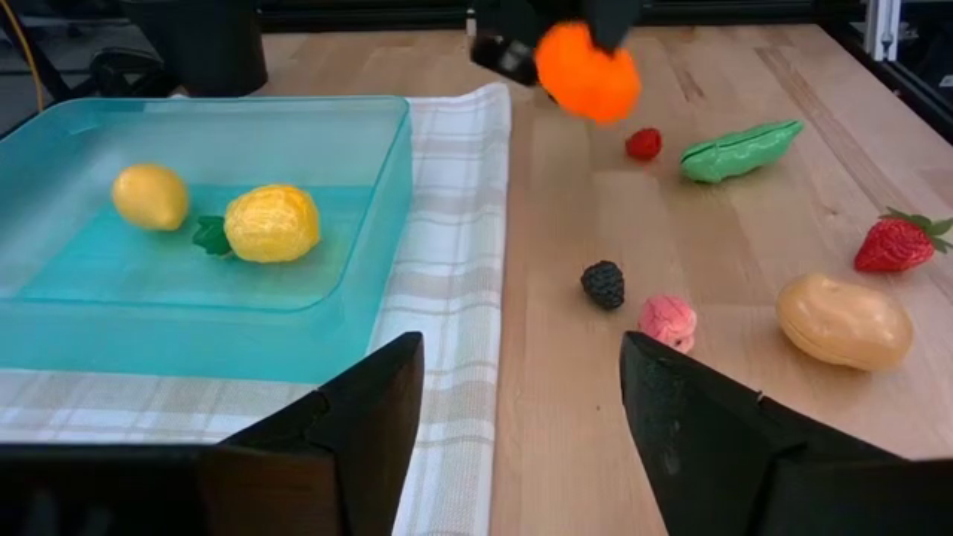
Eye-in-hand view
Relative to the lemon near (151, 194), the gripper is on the right.
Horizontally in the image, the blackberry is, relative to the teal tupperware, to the right.
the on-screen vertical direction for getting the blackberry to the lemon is up
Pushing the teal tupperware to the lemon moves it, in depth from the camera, farther
